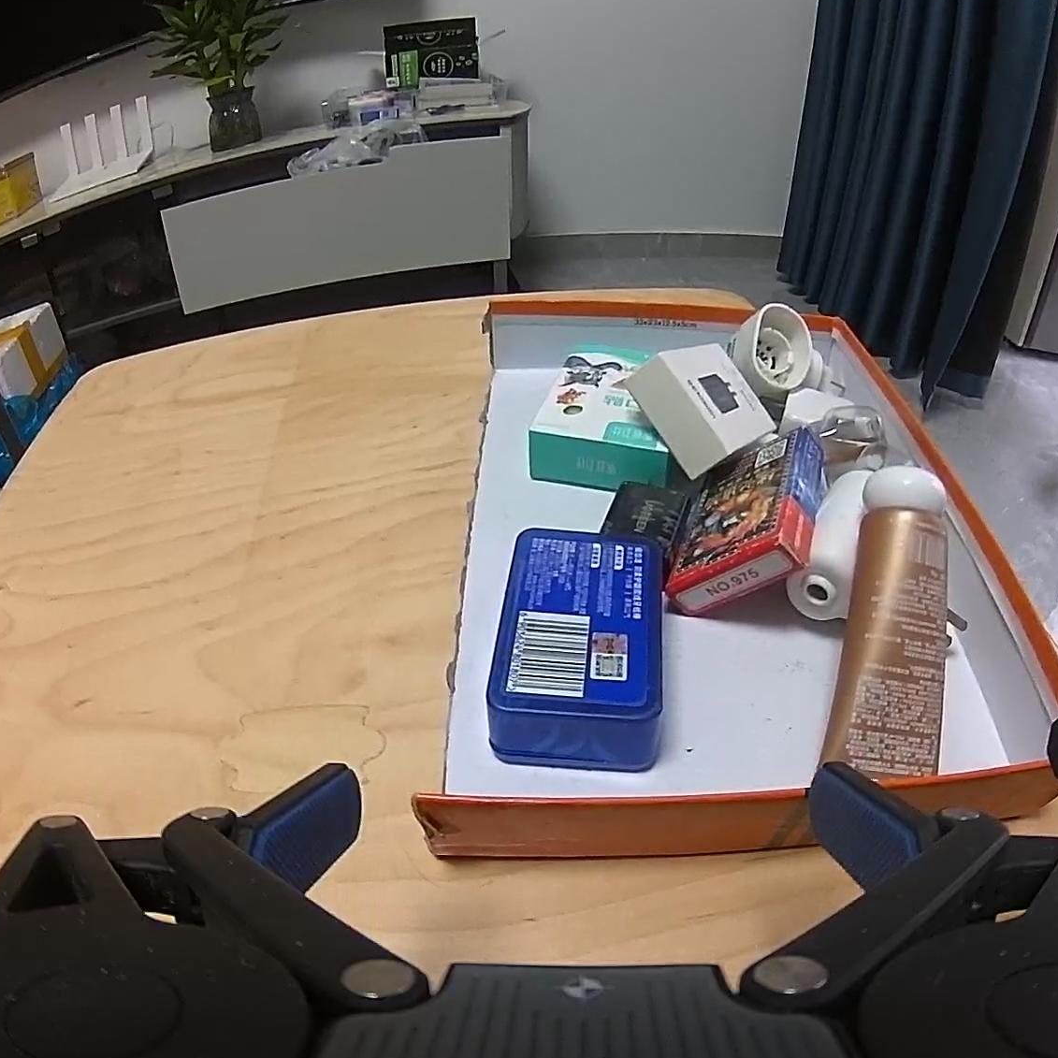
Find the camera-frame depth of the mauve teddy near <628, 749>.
No mauve teddy in view, so I can't say.
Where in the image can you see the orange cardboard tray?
<619, 829>
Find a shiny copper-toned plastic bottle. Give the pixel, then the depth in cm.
<895, 628>, 22.7 cm
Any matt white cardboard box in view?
Yes
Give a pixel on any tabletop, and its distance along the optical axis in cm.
<198, 534>, 32.7 cm
